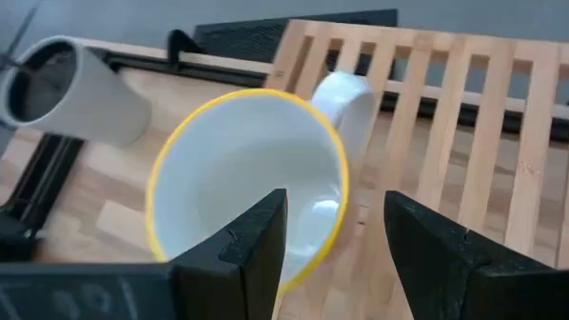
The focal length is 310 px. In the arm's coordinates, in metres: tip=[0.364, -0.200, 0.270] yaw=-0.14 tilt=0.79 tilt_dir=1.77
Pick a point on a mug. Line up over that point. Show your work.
Mug: at (100, 113)
Where the gripper would land: (375, 232)
Gap right in the picture ~ -0.373 m
Gap up in the picture ~ 0.181 m
Picture right, in the arm's axes = (cos(yaw), sin(yaw)) = (cos(-0.14), sin(-0.14)) = (0.990, -0.140)
Picture up, in the arm's axes = (-sin(yaw), cos(yaw)) = (0.140, 0.990)
Move = gap right * picture right + gap up * picture up = -0.373 * (0.990, -0.140) + 0.181 * (0.140, 0.990) = (-0.344, 0.231) m
Target = tip + move = (0.364, -0.200) + (-0.344, 0.231) = (0.020, 0.031) m
Length of the move = sqrt((-0.344)**2 + 0.231**2) = 0.414 m
Lined up to begin with (within 0.02 m)? 0.414 >= 0.02, so no
